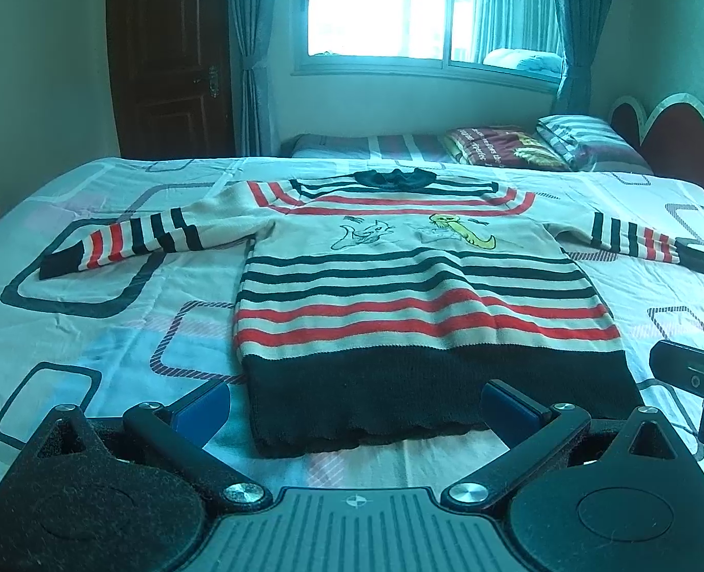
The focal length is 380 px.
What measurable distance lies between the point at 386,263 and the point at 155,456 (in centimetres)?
39.5

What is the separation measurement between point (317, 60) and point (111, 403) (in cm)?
208.7

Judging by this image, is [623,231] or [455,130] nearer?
[623,231]

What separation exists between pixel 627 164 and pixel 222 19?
2.24 m

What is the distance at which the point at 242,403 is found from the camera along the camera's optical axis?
0.29m

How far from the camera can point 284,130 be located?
2.07 metres

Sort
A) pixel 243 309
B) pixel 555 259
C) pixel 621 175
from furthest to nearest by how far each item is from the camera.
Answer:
pixel 621 175
pixel 555 259
pixel 243 309

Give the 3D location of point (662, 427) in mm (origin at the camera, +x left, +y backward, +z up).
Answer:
(-86, -74, -39)

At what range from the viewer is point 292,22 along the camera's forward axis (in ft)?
5.67

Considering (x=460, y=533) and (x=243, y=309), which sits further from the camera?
(x=243, y=309)

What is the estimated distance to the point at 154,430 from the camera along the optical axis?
0.269ft

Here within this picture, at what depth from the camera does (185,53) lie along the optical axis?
1.77 meters

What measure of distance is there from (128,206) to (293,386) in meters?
0.53

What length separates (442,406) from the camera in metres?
0.28

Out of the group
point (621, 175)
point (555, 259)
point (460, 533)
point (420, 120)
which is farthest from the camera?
point (420, 120)

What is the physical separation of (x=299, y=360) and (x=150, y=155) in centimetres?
235.5

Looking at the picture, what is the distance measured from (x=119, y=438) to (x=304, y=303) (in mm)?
310

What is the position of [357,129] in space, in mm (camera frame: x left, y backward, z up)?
(-31, -2081, 898)

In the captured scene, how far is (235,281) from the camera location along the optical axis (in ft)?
1.42

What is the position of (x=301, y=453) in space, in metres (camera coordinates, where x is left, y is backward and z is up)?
(0.037, -0.255, -0.120)

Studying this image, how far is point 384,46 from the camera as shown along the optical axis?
192.5cm

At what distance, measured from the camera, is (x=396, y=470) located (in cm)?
24.7

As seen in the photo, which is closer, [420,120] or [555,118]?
[555,118]
